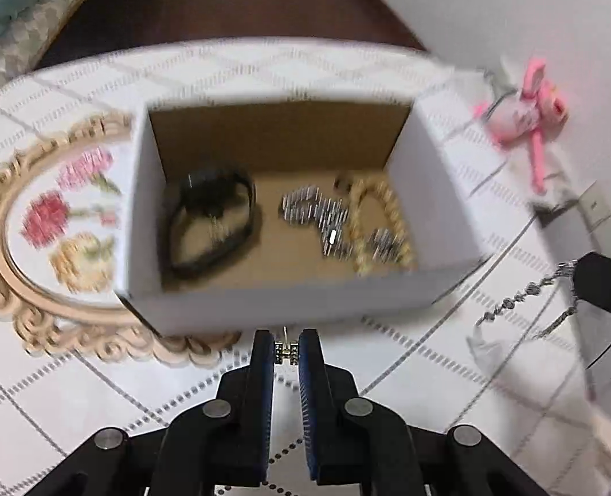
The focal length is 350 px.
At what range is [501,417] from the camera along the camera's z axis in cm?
19.6

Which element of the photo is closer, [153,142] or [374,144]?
[153,142]

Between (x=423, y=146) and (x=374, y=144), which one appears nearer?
(x=423, y=146)

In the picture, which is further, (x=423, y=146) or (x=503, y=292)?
(x=503, y=292)

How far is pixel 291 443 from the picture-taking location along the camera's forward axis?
176 millimetres

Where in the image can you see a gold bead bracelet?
(384, 225)

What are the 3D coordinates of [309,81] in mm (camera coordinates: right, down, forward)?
(6, -165, 322)

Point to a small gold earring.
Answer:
[286, 350]

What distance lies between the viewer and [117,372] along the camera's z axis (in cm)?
17.7

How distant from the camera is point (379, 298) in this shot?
18.7 centimetres

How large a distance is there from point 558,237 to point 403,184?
2.412 feet

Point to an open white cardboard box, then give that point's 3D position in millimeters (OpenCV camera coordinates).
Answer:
[441, 168], at (83, -48, 200)

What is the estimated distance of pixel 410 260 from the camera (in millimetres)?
234

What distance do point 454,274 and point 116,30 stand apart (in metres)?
1.53

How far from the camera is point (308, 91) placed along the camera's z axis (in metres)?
0.32

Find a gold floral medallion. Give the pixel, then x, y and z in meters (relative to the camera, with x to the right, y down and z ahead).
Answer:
(51, 225), at (-0.187, -0.017, 0.211)

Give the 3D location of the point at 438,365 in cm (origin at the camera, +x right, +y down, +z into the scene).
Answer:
(8.7, 7.6, 21.0)

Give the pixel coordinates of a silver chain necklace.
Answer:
(519, 297)

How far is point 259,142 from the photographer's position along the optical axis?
0.23 m

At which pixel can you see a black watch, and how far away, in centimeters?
(212,220), 23.2 centimeters

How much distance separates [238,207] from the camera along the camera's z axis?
0.24 metres

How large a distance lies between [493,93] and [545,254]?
28.63 inches

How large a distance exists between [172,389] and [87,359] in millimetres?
58
